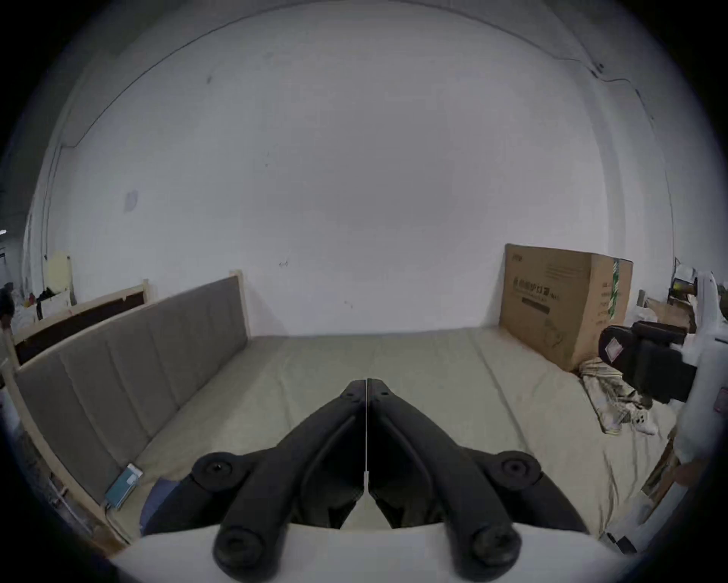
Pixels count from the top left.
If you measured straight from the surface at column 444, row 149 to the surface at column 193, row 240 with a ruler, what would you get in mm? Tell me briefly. 1527 millimeters
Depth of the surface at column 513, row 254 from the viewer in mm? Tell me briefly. Maybe 1026 millimeters.
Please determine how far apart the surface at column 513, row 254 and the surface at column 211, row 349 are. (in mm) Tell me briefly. Just about 1575 millimeters.
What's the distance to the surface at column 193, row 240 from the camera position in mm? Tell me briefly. The depth is 1010 millimeters.
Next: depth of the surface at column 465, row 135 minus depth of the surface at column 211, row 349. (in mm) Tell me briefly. The surface at column 465, row 135 is 184 millimeters farther back.
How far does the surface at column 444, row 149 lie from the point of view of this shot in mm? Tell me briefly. Its depth is about 943 millimeters.
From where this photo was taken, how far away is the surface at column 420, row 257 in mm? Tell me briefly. Depth: 1079 millimeters.
